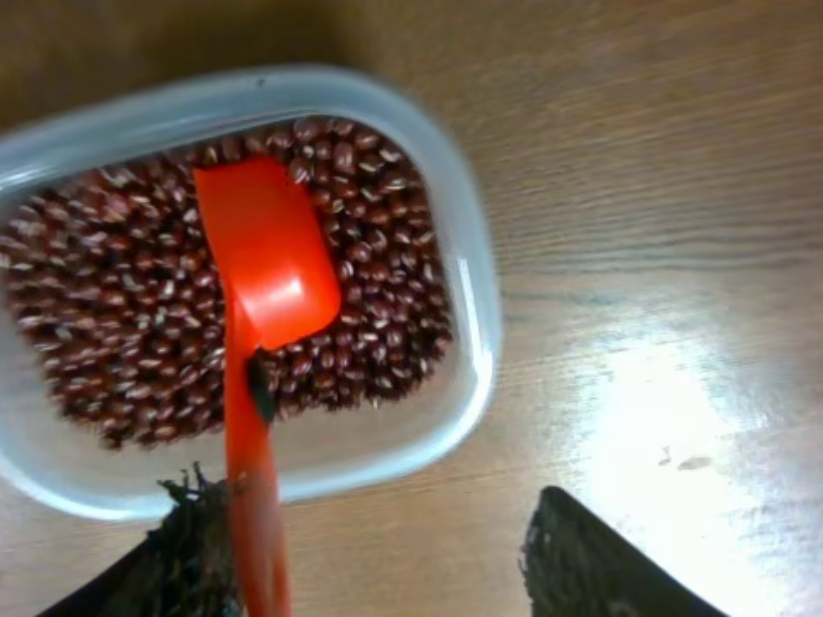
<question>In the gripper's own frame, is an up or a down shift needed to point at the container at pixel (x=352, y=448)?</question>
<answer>down</answer>
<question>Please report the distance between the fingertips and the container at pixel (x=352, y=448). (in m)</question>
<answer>0.08 metres</answer>
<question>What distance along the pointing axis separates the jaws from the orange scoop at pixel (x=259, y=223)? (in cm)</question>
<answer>7 centimetres</answer>
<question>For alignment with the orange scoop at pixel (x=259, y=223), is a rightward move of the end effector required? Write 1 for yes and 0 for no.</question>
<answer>0</answer>
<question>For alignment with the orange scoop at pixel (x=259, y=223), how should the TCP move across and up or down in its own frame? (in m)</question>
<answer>left 0.04 metres, then up 0.03 metres</answer>
